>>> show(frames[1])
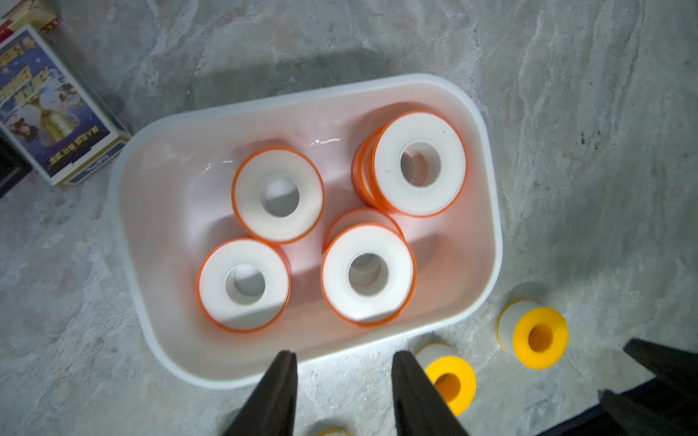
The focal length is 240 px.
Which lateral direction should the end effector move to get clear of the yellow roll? left
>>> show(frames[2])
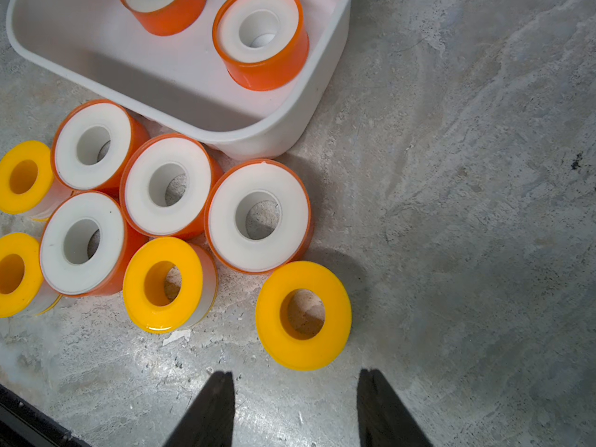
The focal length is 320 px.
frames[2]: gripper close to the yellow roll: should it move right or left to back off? right
